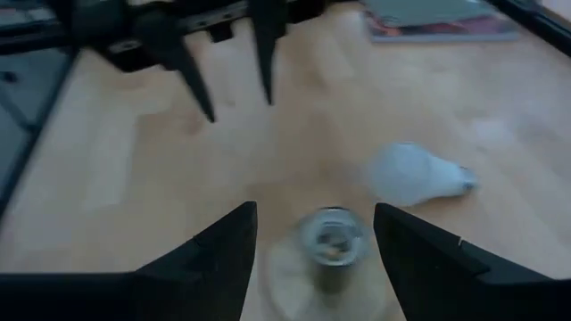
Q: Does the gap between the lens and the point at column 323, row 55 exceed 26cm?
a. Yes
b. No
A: a
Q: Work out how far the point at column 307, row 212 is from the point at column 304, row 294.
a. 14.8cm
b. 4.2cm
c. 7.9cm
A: c
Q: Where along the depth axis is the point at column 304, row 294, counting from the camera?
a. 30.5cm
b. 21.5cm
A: b
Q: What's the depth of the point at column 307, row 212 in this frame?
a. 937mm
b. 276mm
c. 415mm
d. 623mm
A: b
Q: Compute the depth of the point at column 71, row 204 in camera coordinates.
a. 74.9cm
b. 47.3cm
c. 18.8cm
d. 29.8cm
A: d
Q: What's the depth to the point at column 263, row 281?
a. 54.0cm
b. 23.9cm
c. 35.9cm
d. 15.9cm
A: b
